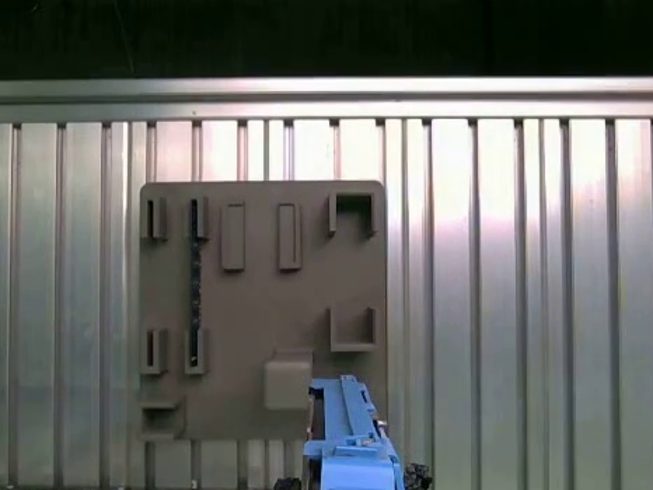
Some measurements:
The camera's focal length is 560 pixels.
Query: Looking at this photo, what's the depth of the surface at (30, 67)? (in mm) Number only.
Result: 1288
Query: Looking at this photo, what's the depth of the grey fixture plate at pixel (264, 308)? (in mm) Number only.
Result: 459
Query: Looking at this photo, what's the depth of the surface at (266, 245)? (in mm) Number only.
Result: 461
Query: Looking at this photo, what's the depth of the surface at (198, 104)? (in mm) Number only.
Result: 481
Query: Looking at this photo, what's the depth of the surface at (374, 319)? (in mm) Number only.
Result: 434
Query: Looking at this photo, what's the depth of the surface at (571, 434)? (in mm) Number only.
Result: 468
